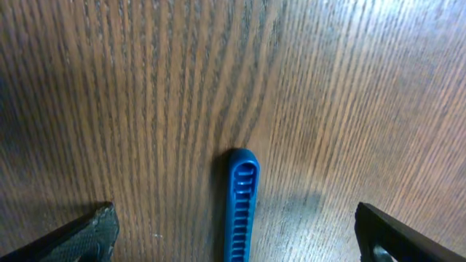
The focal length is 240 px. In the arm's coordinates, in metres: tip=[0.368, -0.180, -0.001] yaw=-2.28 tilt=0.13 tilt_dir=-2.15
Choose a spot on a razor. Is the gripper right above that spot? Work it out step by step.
Razor: at (240, 204)
Where the gripper would land: (230, 216)
Gap right in the picture ≈ 0.005 m
Gap up in the picture ≈ 0.005 m
Picture right, in the arm's axes = (cos(yaw), sin(yaw)) = (cos(-2.28), sin(-2.28)) = (-0.651, -0.759)
Picture up, in the arm's axes = (-sin(yaw), cos(yaw)) = (0.759, -0.651)
Move = gap right × picture right + gap up × picture up = 0.005 × (-0.651, -0.759) + 0.005 × (0.759, -0.651) = (0.001, -0.007) m
New position = tip + move = (0.368, -0.180) + (0.001, -0.007) = (0.369, -0.187) m
Distance to move = √(0.001² + (-0.007)²) = 0.007 m
Lined up (within 0.02 m)? 0.007 < 0.02, so yes
